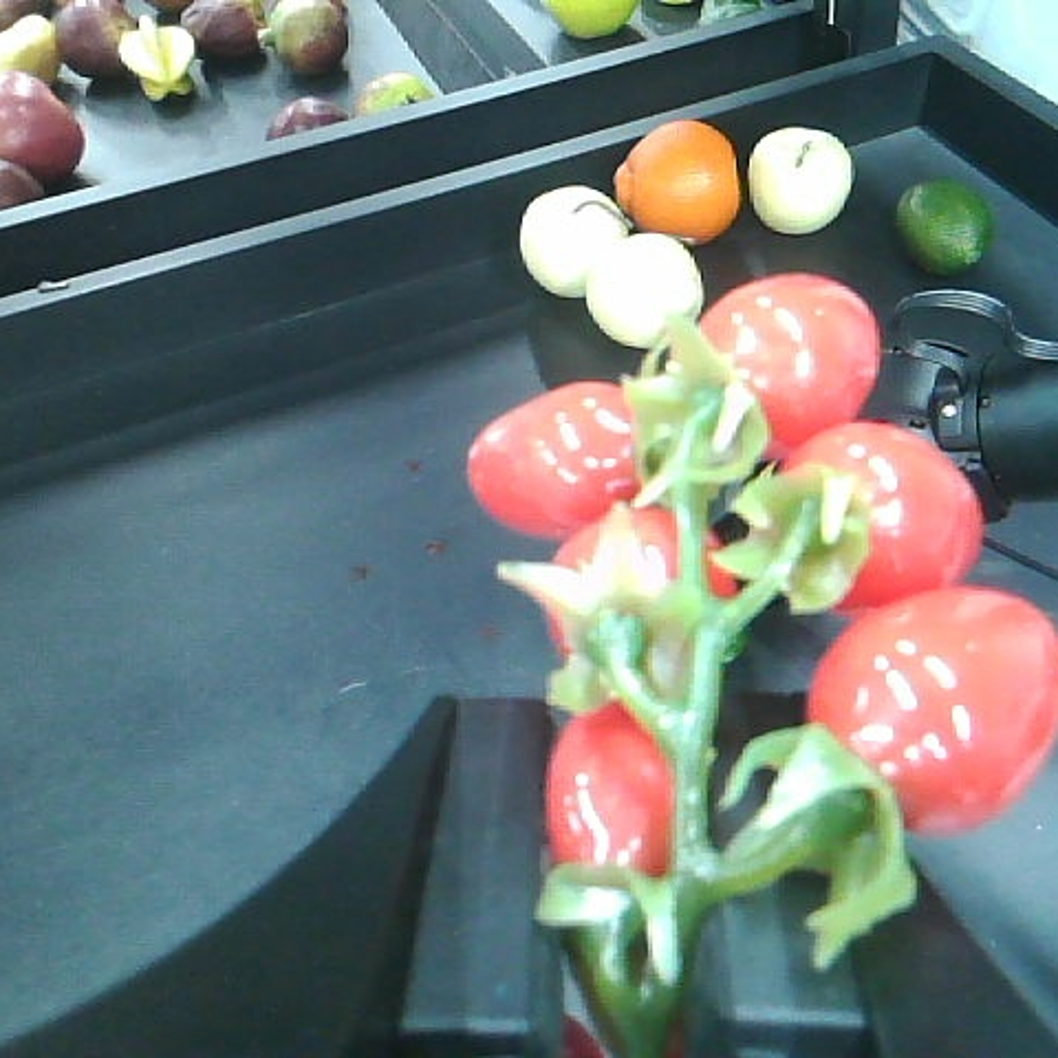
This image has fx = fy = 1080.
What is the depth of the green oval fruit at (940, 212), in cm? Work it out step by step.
Actual size ≈ 7.6 cm
Endpoints: (924, 180), (967, 267)
Size in the image = √((967 − 924)² + (267 − 180)²) = 97 px
Depth = focal length × actual size / size in the image = 1080 × 7.6 / 97 = 84.6 cm
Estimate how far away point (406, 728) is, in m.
0.591
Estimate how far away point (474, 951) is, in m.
0.081
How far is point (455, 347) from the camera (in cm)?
81.5
